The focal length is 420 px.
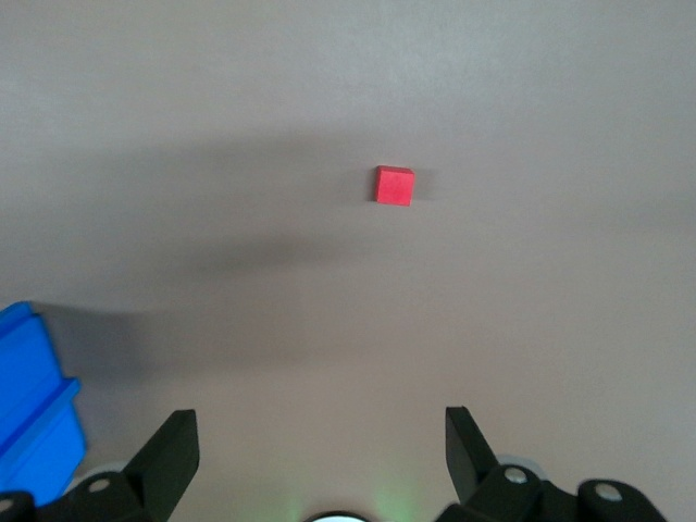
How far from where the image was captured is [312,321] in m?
0.534

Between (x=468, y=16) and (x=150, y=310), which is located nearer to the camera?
(x=468, y=16)

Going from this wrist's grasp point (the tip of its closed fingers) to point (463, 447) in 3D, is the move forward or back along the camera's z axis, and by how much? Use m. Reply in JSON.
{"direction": "back", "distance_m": 0.040}

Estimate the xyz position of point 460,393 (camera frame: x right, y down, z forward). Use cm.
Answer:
(15.0, 17.9, 57.5)

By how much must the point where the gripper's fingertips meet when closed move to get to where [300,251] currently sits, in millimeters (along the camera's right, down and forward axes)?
(-49, -73, 336)

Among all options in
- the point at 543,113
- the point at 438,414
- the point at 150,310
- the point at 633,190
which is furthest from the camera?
the point at 438,414

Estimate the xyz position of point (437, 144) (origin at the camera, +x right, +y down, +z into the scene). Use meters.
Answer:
(0.094, -0.129, 0.455)

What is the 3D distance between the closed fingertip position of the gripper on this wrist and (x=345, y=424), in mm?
464

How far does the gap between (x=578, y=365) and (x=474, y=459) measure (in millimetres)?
528

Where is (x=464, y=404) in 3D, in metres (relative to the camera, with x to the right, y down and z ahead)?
(0.158, 0.196, 0.582)

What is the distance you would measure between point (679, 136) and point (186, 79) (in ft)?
1.731

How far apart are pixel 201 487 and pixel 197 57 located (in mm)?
600

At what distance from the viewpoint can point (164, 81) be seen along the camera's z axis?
0.430 m

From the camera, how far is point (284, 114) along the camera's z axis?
0.444 meters

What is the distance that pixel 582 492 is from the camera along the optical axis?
99mm

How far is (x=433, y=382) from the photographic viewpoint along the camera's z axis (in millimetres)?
568

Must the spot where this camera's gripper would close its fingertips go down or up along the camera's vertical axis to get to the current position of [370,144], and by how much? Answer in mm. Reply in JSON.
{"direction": "up", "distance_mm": 188}

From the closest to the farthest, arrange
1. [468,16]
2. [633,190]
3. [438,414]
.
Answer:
[468,16]
[633,190]
[438,414]

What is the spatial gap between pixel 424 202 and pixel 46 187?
1.403 feet

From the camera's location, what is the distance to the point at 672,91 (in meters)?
0.435

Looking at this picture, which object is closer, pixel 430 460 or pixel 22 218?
pixel 22 218

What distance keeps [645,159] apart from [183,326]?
22.80 inches

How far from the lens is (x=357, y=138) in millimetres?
453

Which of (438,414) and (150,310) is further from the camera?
(438,414)

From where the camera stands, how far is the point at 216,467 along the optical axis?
0.626 m

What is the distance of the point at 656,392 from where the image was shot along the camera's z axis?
0.577 meters

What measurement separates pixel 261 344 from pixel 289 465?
0.214 meters
